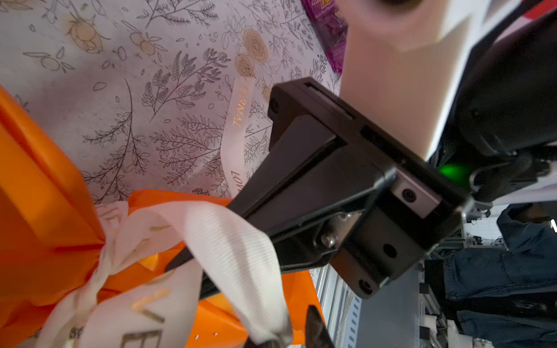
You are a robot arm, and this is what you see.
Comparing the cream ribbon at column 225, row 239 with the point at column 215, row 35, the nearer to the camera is the cream ribbon at column 225, row 239.
